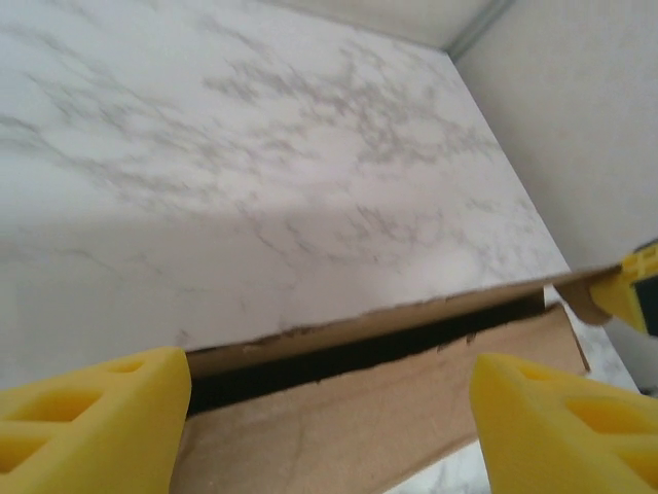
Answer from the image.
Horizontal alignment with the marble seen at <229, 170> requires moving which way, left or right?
Left
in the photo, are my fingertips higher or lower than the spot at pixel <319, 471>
Higher
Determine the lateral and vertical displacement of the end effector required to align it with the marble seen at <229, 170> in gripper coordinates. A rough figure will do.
Left: 102 millimetres, then down: 57 millimetres
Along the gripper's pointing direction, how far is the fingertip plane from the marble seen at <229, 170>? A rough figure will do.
308 millimetres
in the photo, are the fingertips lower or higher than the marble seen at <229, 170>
Lower
